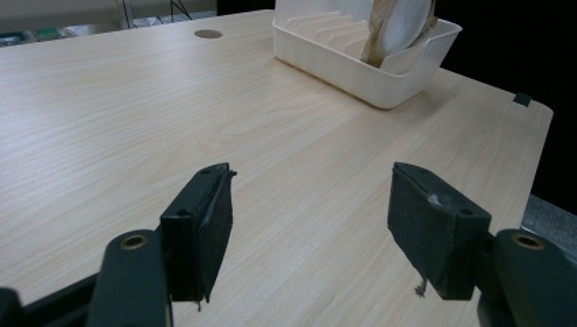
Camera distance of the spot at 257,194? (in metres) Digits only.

0.243

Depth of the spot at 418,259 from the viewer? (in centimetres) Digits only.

8.4

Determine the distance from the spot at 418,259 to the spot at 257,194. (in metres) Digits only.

0.171

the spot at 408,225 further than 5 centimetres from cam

yes

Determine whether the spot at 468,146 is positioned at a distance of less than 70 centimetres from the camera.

yes

